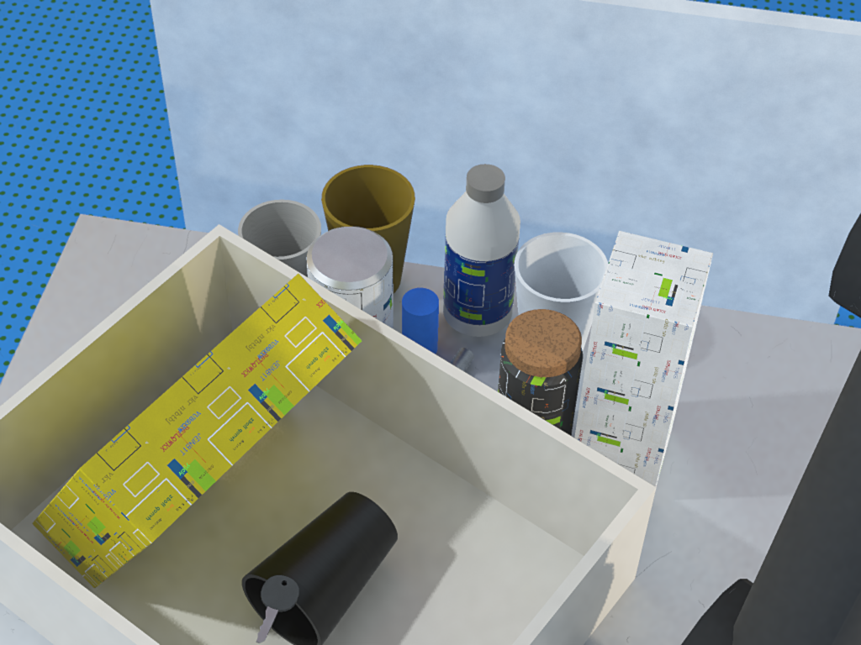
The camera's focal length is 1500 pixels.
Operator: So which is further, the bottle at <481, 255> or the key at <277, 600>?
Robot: bottle
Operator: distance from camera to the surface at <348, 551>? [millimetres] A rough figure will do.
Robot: 1041
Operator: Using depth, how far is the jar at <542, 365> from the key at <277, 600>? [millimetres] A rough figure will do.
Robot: 248
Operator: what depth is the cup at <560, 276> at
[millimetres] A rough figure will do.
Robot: 1225
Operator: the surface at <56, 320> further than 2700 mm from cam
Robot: No
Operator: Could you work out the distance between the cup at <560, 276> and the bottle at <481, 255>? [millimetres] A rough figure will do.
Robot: 83
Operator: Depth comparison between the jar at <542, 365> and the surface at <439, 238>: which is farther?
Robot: surface at <439, 238>
